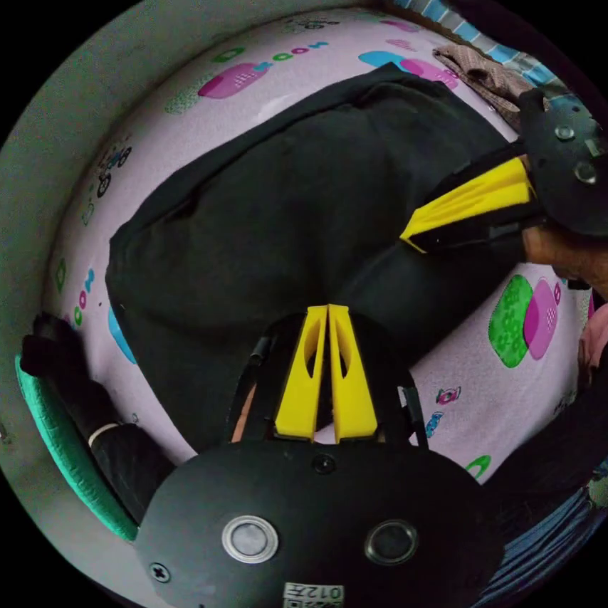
(1) What distance is the bed @ <472, 364> from the camera at? Measure in millimeters. No need to be exact. Return JSON.
Solution: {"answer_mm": 218}
